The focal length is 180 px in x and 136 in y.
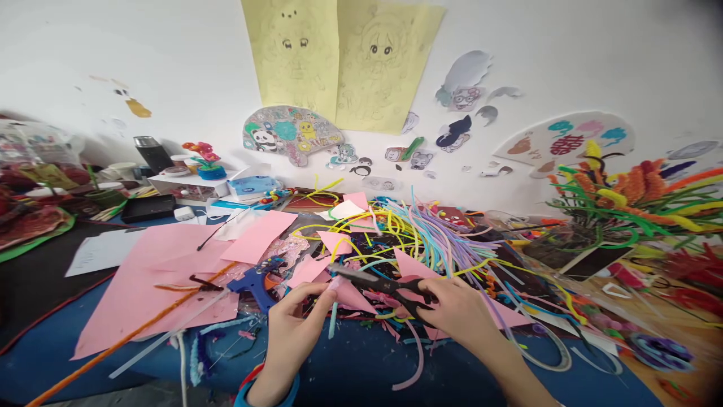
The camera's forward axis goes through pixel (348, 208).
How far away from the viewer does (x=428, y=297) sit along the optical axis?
26.9cm

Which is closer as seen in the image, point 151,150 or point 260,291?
point 260,291

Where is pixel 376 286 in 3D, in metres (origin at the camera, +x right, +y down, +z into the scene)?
(0.037, 0.138, 0.238)

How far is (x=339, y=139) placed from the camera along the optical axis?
1.770 ft

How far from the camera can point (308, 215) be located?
51.6 cm

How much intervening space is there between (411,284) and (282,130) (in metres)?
0.61

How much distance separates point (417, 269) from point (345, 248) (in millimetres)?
169

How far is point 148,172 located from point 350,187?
777mm

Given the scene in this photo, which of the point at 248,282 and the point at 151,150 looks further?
the point at 151,150

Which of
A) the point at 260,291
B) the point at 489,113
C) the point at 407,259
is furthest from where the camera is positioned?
the point at 489,113

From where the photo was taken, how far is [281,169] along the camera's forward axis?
0.65m

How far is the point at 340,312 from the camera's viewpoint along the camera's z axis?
31.3cm

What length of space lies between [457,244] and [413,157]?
0.36 metres

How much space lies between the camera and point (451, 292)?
0.778 ft

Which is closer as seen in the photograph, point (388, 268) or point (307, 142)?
point (388, 268)

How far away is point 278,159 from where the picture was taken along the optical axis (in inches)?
24.51

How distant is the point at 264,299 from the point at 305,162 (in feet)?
1.69

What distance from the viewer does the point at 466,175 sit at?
59.7cm

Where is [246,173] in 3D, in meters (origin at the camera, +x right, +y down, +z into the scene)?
(-0.326, -0.145, 0.571)

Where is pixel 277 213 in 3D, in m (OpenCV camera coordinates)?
(-0.204, 0.023, 0.517)

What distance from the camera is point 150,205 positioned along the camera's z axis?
0.58 metres

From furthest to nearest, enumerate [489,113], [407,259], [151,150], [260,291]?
[151,150] → [489,113] → [407,259] → [260,291]

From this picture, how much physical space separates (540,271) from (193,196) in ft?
3.61
